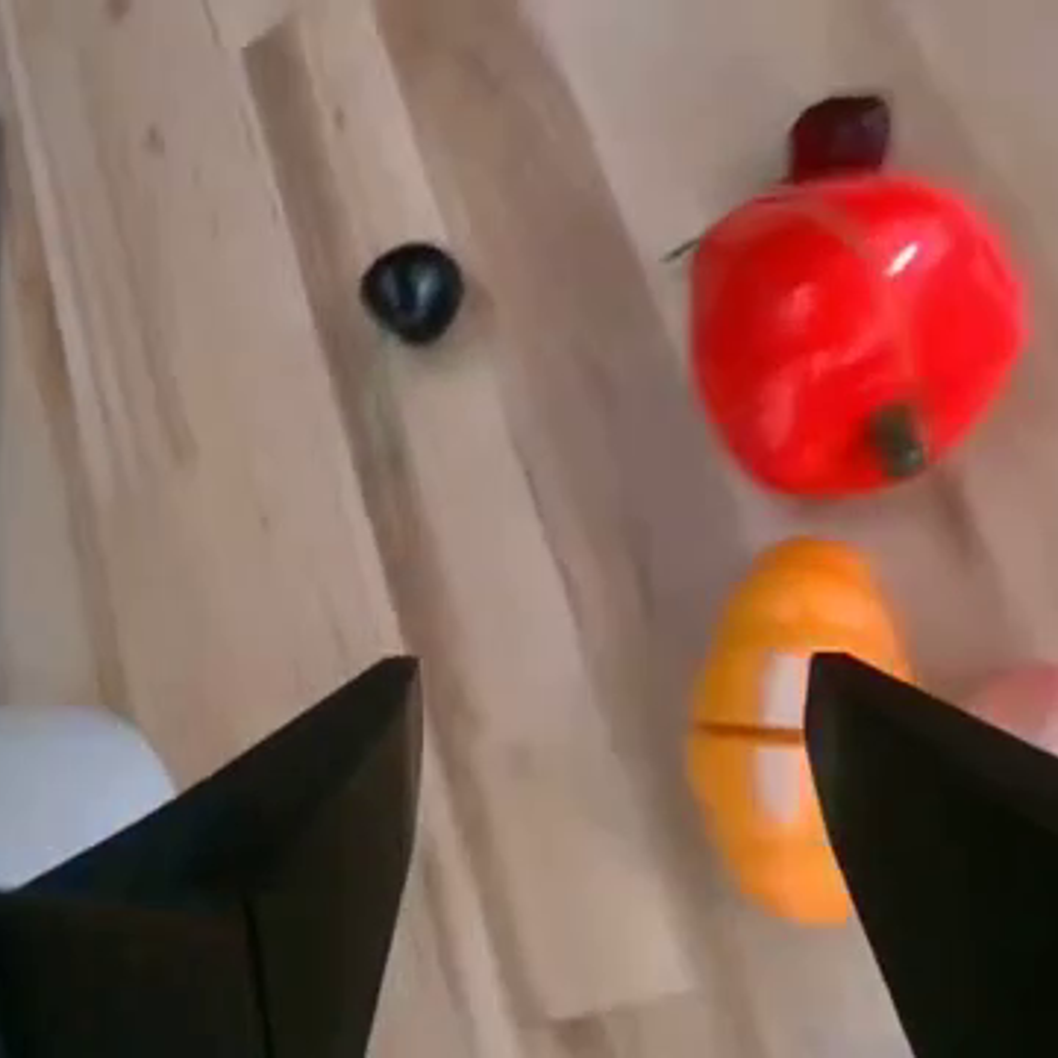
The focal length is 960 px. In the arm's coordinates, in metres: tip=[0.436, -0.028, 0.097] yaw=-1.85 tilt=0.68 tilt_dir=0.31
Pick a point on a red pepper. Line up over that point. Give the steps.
Red pepper: pixel (859, 318)
Where the gripper would land: (755, 699)
Gap right in the picture ≈ 0.023 m
Gap up in the picture ≈ 0.061 m
Picture right, in the arm's axes = (cos(yaw), sin(yaw)) = (cos(-1.85), sin(-1.85)) = (-0.276, -0.961)
Picture up, in the arm's axes = (-sin(yaw), cos(yaw)) = (0.961, -0.276)
Move = gap right * picture right + gap up * picture up = 0.023 * (-0.276, -0.961) + 0.061 * (0.961, -0.276) = (0.052, -0.039) m
New position = tip + move = (0.436, -0.028) + (0.052, -0.039) = (0.488, -0.067) m
Distance to move = sqrt(0.052^2 + (-0.039)^2) = 0.065 m
Lined up before moving (within 0.02 m)? 0.065 >= 0.02, so no
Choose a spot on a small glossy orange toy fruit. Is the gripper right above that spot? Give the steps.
Small glossy orange toy fruit: pixel (806, 606)
Where the gripper would land: (755, 699)
Gap right in the picture ≈ 0.009 m
Gap up in the picture ≈ 0.017 m
Picture right, in the arm's axes = (cos(yaw), sin(yaw)) = (cos(-1.85), sin(-1.85)) = (-0.276, -0.961)
Picture up, in the arm's axes = (-sin(yaw), cos(yaw)) = (0.961, -0.276)
Move = gap right * picture right + gap up * picture up = 0.009 * (-0.276, -0.961) + 0.017 * (0.961, -0.276) = (0.014, -0.013) m
New position = tip + move = (0.436, -0.028) + (0.014, -0.013) = (0.450, -0.041) m
Distance to move = sqrt(0.014^2 + (-0.013)^2) = 0.019 m
Lined up (within 0.02 m)? 0.019 < 0.02, so yes
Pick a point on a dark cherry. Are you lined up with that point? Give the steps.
Dark cherry: pixel (415, 280)
Where the gripper would land: (755, 699)
Gap right in the picture ≈ -0.078 m
Gap up in the picture ≈ 0.099 m
Picture right, in the arm's axes = (cos(yaw), sin(yaw)) = (cos(-1.85), sin(-1.85)) = (-0.276, -0.961)
Picture up, in the arm's axes = (-sin(yaw), cos(yaw)) = (0.961, -0.276)
Move = gap right * picture right + gap up * picture up = -0.078 * (-0.276, -0.961) + 0.099 * (0.961, -0.276) = (0.117, 0.048) m
New position = tip + move = (0.436, -0.028) + (0.117, 0.048) = (0.553, 0.020) m
Distance to move = sqrt(0.117^2 + 0.048^2) = 0.126 m
Lined up (within 0.02 m)? 0.126 >= 0.02, so no
